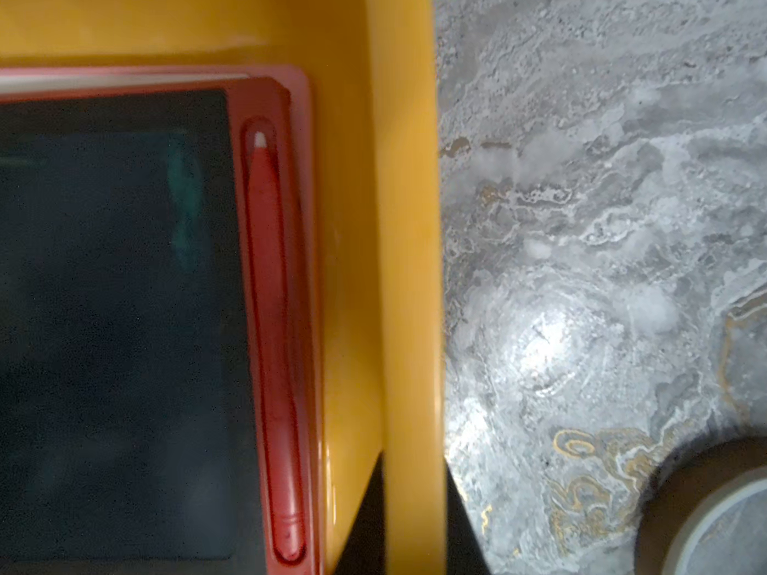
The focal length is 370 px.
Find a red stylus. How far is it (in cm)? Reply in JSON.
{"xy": [263, 178], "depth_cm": 11.2}
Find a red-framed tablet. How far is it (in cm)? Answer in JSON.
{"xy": [161, 165], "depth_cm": 11.2}
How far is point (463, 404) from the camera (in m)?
0.139
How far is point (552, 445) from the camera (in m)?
0.142
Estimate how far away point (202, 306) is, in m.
0.117
